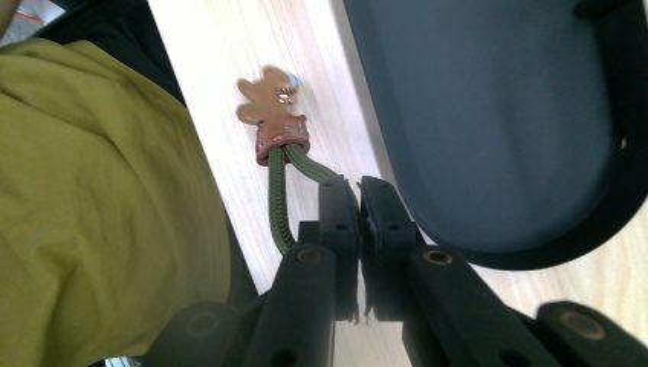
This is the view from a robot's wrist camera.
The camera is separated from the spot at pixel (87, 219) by 28.1 cm.
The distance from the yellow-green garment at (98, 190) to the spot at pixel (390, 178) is 24.7 cm.
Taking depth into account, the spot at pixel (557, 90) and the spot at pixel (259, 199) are 22.1 cm apart.
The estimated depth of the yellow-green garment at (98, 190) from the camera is 28.5 cm.
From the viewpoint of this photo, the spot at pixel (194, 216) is 30.9 cm away.
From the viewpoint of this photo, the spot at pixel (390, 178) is 24.5 cm away.
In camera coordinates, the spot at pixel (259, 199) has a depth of 25.6 cm.
